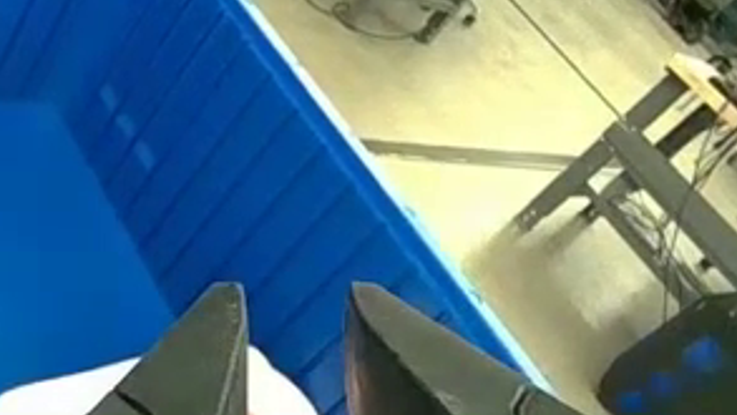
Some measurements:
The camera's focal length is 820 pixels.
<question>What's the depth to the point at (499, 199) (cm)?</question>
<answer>330.3cm</answer>
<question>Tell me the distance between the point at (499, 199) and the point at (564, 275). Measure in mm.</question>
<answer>368mm</answer>
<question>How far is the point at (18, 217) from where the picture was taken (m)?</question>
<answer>0.558m</answer>
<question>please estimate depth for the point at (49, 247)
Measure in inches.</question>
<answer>22.0in</answer>
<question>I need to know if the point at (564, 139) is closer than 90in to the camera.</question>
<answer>no</answer>
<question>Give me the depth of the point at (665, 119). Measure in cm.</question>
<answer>351.7cm</answer>
